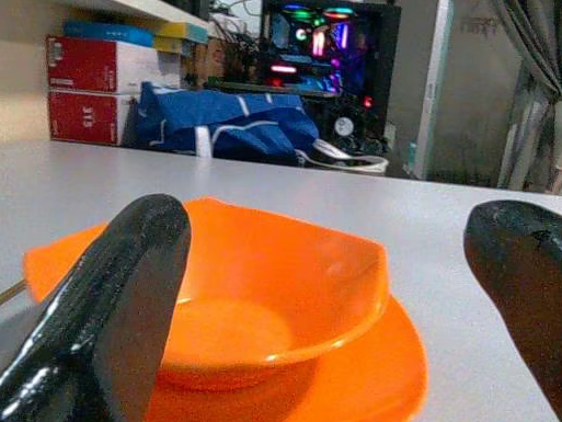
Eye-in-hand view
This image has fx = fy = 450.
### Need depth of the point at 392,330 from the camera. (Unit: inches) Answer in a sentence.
Looking through the camera, the point at 392,330 is about 11.2 in away.

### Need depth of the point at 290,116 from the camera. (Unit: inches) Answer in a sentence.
Looking through the camera, the point at 290,116 is about 34.0 in away.

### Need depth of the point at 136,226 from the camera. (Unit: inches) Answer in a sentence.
Looking through the camera, the point at 136,226 is about 3.2 in away.

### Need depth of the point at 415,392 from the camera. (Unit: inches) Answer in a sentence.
Looking through the camera, the point at 415,392 is about 8.8 in away.

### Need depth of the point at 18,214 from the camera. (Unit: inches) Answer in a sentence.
Looking through the camera, the point at 18,214 is about 18.3 in away.

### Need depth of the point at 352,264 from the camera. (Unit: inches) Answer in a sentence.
Looking through the camera, the point at 352,264 is about 11.1 in away.

